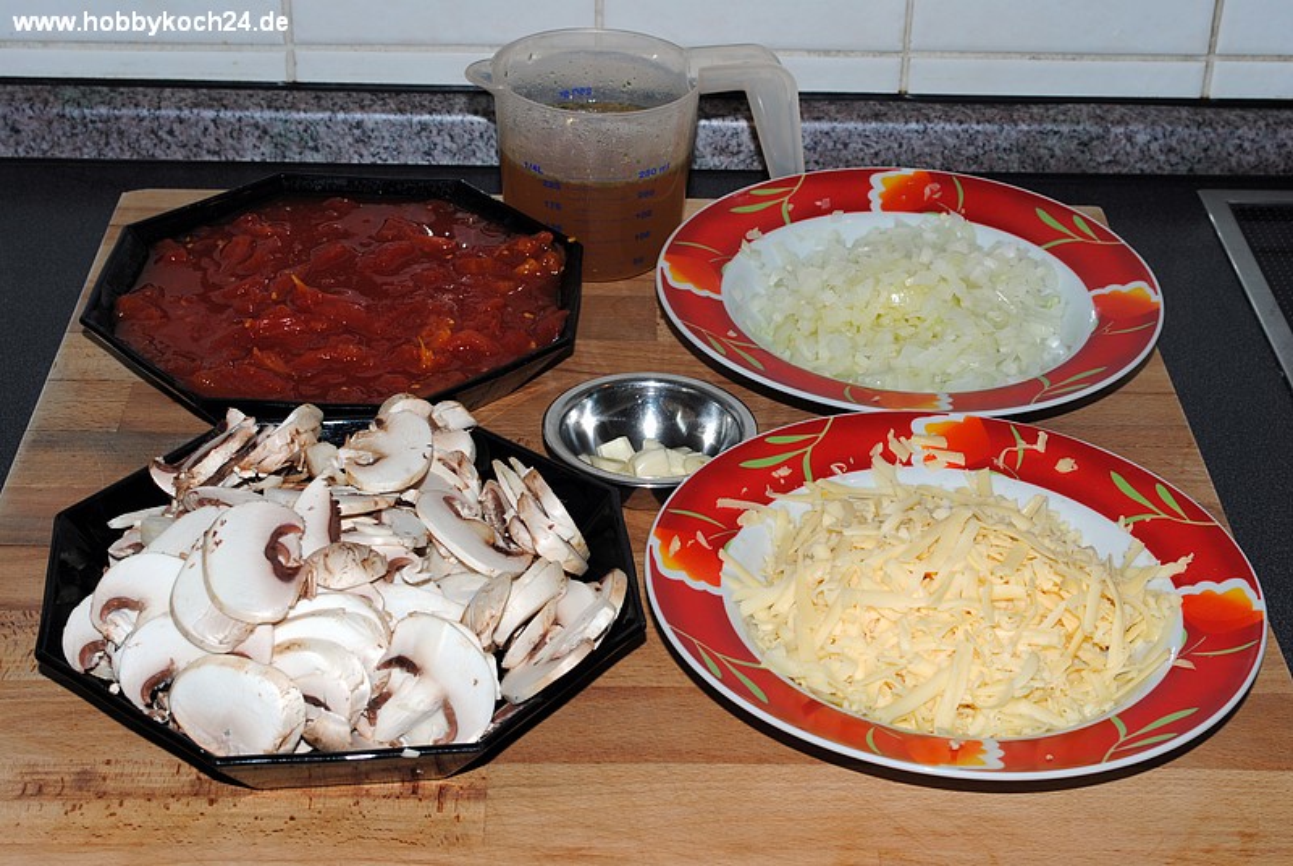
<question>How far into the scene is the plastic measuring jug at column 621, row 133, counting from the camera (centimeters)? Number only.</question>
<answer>101.3</answer>
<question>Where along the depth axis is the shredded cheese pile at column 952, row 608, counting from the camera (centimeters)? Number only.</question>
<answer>81.6</answer>
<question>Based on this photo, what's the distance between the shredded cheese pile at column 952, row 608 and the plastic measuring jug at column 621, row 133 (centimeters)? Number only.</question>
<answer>30.9</answer>
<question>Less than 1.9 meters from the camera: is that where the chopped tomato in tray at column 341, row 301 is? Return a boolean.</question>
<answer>True</answer>
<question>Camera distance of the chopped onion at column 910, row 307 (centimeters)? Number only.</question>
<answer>101.0</answer>
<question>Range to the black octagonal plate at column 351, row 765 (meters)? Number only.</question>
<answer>0.767</answer>
